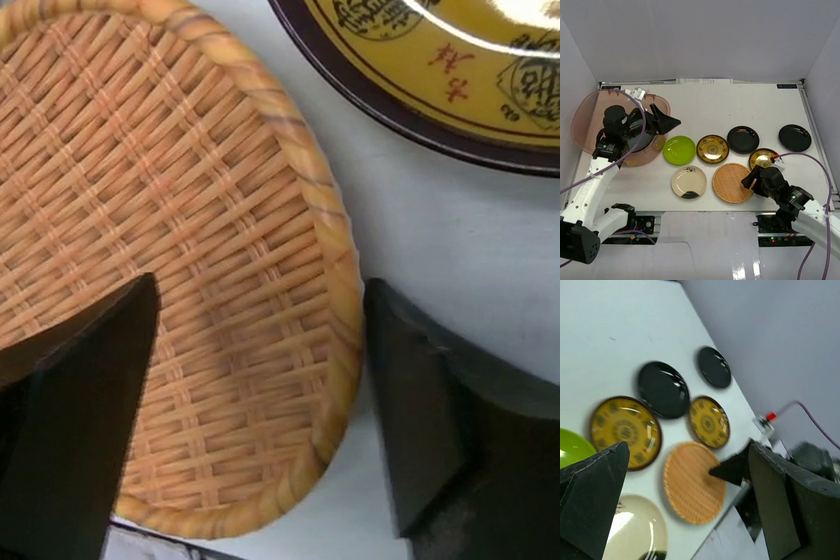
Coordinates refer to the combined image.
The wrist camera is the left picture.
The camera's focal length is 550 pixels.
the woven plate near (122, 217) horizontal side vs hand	Left.
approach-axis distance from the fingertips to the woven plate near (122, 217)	34 mm.
